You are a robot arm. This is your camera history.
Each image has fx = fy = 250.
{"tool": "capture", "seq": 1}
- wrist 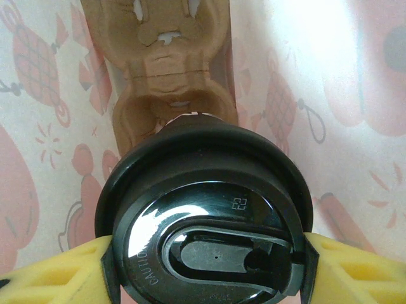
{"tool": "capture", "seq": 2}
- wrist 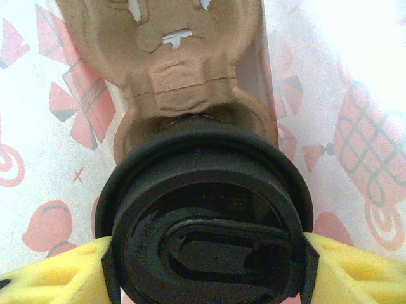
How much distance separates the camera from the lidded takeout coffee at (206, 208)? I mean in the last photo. The camera is separated from the lidded takeout coffee at (206, 208) by 8.1 centimetres.
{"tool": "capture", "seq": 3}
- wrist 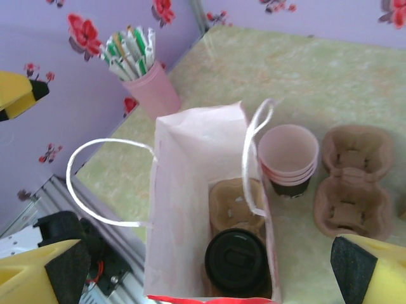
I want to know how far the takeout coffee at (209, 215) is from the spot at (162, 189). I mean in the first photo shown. A straight line from the takeout coffee at (209, 215) to the spot at (162, 189) would be 1.9 centimetres long.
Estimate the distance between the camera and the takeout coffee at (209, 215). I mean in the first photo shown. The takeout coffee at (209, 215) is at a depth of 8.4 centimetres.
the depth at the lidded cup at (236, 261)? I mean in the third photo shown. The lidded cup at (236, 261) is at a depth of 32.8 centimetres.
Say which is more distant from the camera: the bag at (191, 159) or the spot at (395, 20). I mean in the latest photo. Out of the bag at (191, 159) and the spot at (395, 20), the one further from the camera is the spot at (395, 20).
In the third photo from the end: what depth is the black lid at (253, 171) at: The black lid at (253, 171) sits 8.3 centimetres from the camera.
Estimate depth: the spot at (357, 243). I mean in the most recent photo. The camera is separated from the spot at (357, 243) by 8.1 centimetres.
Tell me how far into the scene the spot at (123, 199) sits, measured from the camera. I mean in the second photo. Looking through the camera, the spot at (123, 199) is about 8.6 centimetres away.
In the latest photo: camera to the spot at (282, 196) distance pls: The spot at (282, 196) lies at roughly 48.5 centimetres from the camera.
